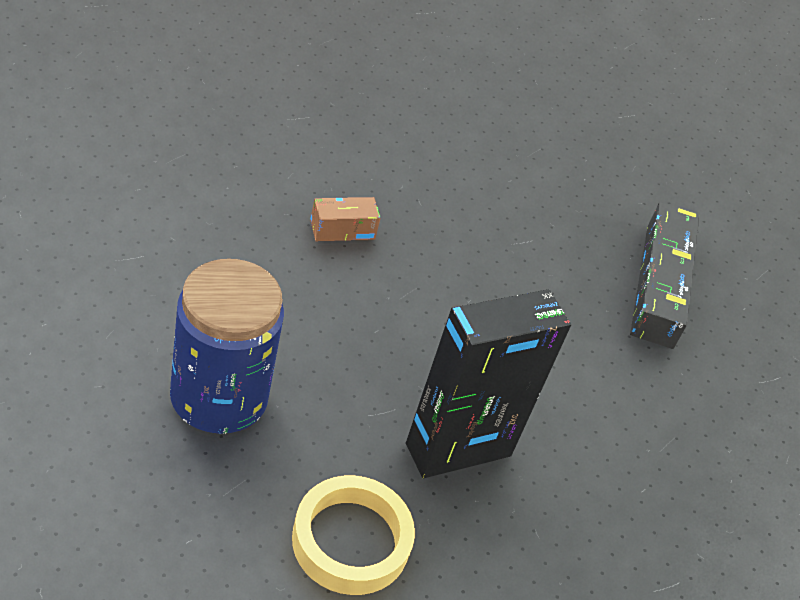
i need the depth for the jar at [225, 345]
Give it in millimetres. around 964 millimeters
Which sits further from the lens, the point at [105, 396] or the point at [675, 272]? the point at [675, 272]
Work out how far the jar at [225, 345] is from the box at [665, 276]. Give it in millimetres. around 511 millimeters
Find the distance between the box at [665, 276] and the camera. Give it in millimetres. around 1249 millimeters
